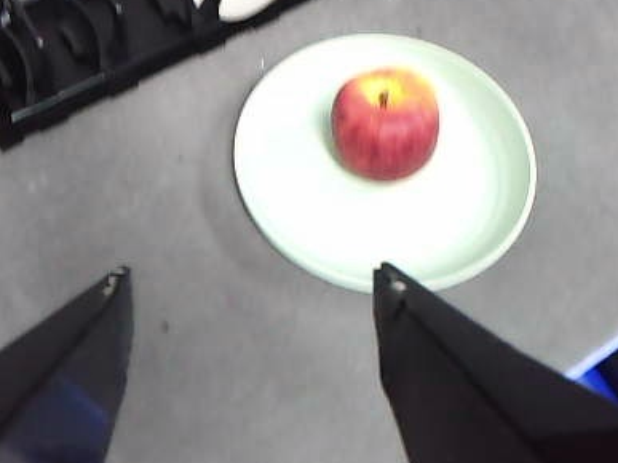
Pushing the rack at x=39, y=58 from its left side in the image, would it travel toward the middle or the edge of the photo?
The middle.
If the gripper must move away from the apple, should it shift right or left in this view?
Left.
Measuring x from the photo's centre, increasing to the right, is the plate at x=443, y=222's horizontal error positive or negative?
Positive.
